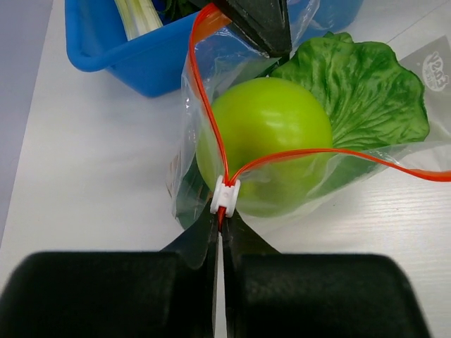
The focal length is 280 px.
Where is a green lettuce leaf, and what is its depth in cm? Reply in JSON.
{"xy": [370, 96], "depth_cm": 18.0}
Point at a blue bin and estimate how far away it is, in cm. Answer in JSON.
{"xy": [148, 63], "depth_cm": 33.7}
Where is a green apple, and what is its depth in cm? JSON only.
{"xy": [266, 115], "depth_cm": 14.3}
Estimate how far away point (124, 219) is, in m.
0.376
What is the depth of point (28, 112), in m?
0.484
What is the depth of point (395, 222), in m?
0.294
